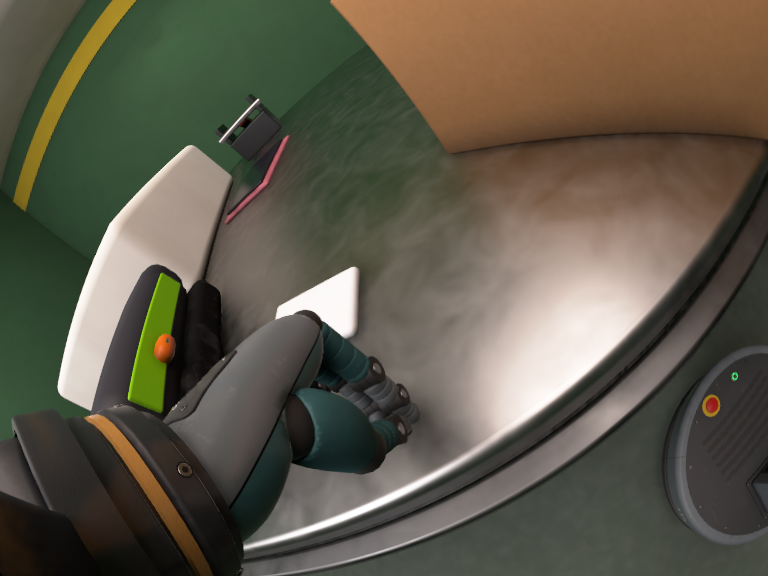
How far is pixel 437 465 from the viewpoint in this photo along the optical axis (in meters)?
0.176

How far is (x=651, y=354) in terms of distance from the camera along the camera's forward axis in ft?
0.530

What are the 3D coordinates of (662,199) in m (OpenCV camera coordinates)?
(0.204, -0.065, 0.157)

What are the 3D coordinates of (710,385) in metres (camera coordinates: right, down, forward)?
(0.695, 0.207, 0.375)

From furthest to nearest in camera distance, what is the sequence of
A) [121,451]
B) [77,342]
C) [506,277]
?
[77,342] > [506,277] > [121,451]

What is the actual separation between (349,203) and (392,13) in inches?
10.37

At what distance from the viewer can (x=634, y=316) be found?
144 millimetres

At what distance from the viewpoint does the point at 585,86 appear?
0.594ft

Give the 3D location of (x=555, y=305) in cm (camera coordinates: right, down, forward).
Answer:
(11.2, 1.1, 18.2)

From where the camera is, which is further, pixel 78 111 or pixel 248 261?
pixel 78 111

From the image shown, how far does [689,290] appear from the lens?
13.6cm

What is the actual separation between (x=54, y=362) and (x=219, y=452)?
2666mm

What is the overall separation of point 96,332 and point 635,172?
3.760 feet

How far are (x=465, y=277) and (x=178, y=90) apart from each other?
8.352 feet

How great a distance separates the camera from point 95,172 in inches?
65.35

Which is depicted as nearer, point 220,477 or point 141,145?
point 220,477

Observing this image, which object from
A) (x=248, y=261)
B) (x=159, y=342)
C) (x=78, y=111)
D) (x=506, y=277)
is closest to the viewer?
(x=506, y=277)

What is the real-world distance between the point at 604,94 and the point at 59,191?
3396mm

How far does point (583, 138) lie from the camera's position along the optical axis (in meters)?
0.228

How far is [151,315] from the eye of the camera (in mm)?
353

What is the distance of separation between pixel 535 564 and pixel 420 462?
2.756 ft

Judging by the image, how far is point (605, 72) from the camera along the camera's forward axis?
15.9 cm

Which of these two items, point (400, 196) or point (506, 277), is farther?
point (400, 196)
